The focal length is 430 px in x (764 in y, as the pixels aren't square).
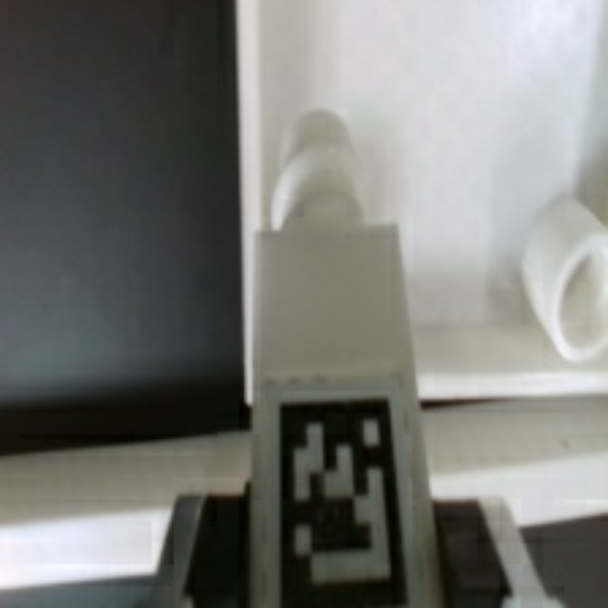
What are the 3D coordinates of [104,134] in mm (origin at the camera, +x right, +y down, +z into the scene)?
(-84, -38, 177)

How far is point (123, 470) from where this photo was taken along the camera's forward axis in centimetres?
20.2

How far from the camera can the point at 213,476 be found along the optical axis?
201mm

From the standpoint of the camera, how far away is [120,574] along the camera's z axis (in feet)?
0.642

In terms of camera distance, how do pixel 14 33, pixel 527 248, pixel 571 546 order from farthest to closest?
pixel 571 546 > pixel 527 248 > pixel 14 33

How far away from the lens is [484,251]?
0.197 m

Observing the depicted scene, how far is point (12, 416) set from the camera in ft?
0.674

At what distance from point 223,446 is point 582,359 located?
16.1 cm

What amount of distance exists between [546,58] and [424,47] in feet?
0.170

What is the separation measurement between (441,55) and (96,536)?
18.9 cm

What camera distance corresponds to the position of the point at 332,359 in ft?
0.262

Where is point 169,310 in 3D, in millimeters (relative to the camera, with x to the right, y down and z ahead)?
(-64, 3, 197)

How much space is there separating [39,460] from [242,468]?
0.097 metres

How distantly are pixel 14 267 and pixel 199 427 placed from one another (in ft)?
0.295

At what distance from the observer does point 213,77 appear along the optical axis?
0.174 m

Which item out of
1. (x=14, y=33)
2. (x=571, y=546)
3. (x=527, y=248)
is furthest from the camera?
(x=571, y=546)

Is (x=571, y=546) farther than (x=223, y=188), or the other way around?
(x=571, y=546)

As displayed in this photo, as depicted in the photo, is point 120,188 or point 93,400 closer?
point 120,188

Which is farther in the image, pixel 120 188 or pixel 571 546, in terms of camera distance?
pixel 571 546

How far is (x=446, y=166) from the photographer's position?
0.613ft

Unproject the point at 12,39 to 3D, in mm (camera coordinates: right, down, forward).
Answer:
(-116, -57, 167)

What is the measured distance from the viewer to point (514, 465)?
0.197 metres

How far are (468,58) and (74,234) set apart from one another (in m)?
0.172
